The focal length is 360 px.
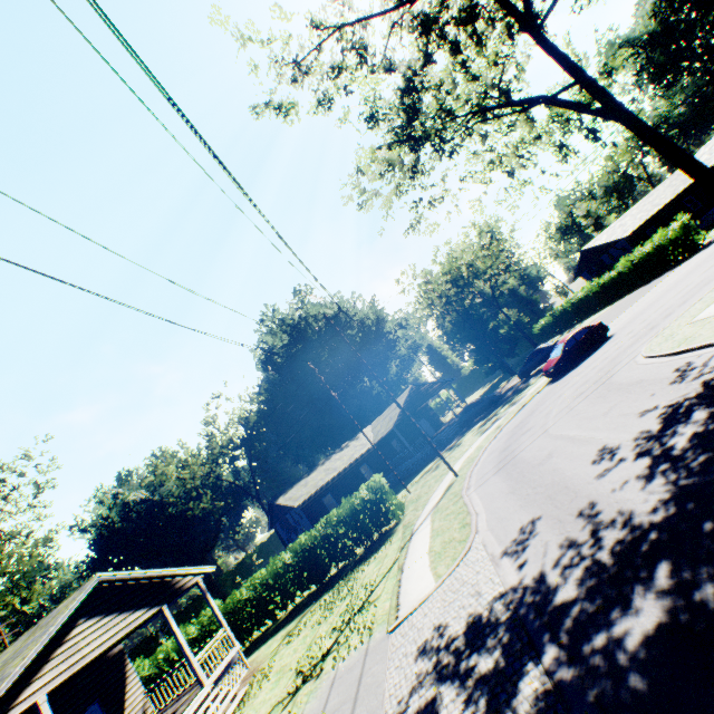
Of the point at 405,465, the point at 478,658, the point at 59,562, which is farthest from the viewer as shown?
the point at 59,562

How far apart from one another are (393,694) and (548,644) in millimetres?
3608

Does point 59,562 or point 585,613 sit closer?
point 585,613

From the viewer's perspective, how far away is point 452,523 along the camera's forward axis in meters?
13.1

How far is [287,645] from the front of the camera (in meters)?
15.1

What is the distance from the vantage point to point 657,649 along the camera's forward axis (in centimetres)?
426

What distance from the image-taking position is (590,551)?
6590mm

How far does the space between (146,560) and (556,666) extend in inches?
2671

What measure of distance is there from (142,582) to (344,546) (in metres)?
9.77

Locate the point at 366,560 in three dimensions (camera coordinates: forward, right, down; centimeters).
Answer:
(1772, 47, 1011)

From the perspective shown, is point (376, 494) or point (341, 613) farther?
point (376, 494)

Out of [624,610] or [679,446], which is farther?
[679,446]

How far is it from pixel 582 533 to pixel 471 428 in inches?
998

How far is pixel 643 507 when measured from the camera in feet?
21.8

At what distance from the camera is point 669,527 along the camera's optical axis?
5.77m

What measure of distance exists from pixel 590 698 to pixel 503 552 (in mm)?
4616

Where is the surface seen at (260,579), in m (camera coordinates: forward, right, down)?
(20.42, -5.52, 12.73)

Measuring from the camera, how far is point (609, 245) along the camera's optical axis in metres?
40.0

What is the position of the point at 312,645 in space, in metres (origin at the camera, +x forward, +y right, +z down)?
(12.85, -1.59, 10.38)

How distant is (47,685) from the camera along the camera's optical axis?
10180mm

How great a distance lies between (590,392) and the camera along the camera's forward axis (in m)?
15.4

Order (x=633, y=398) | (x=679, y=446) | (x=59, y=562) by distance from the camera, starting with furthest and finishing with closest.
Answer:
(x=59, y=562), (x=633, y=398), (x=679, y=446)

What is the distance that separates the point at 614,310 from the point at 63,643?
40.8m
